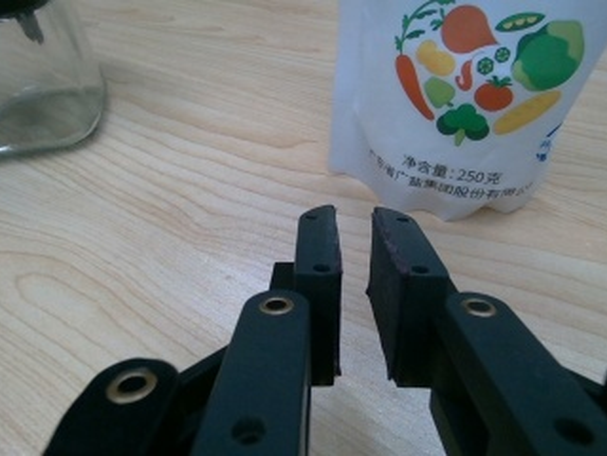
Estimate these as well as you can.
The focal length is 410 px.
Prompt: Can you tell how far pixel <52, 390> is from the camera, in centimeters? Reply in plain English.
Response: The distance from the camera to pixel <52, 390> is 13.0 centimeters.

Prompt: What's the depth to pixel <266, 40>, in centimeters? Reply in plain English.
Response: In this image, the depth of pixel <266, 40> is roughly 29.9 centimeters.

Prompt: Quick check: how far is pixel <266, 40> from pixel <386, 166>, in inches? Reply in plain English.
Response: Measured in 3D, the distance from pixel <266, 40> to pixel <386, 166> is 7.3 inches.

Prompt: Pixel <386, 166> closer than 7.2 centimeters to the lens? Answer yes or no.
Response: No.

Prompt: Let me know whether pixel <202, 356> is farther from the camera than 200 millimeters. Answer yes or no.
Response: No.

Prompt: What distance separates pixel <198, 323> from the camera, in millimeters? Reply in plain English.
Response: Pixel <198, 323> is at a depth of 143 millimeters.

